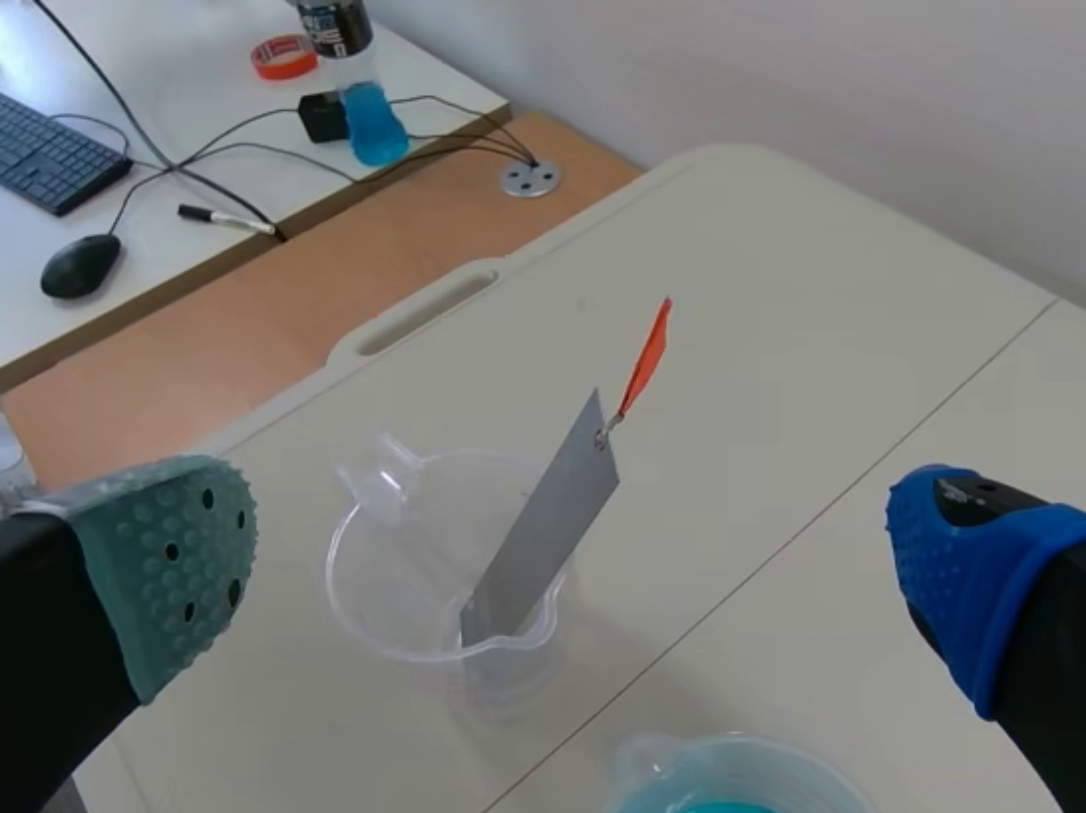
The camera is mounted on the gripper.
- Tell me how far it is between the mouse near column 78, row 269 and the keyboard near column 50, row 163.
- The straight-line distance between the mouse near column 78, row 269 and the keyboard near column 50, row 163 is 25.2 centimeters.
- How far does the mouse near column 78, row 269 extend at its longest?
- Lengthwise, the mouse near column 78, row 269 comes in at around 9.3 centimeters.
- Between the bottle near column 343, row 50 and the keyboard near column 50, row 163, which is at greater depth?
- Looking at the bottle near column 343, row 50 and the keyboard near column 50, row 163, the one further back is the keyboard.
